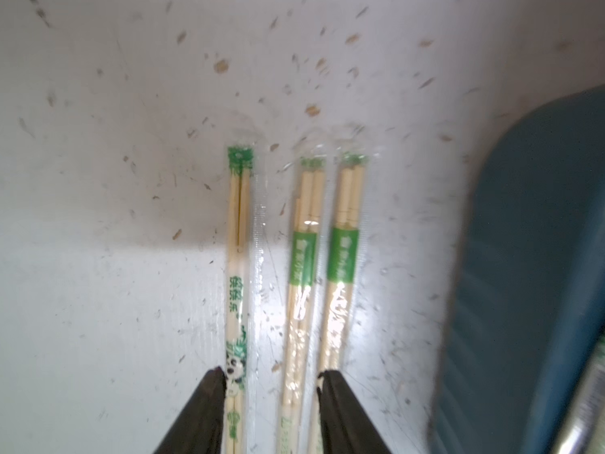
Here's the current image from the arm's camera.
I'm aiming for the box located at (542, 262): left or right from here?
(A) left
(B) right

B

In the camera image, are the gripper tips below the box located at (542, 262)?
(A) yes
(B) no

A

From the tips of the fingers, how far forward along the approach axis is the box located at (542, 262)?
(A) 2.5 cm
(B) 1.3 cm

B

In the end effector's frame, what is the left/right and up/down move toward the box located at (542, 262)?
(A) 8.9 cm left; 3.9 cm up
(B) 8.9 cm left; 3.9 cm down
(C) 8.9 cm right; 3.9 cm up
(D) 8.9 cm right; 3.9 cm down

C

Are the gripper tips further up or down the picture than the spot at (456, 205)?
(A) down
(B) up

A

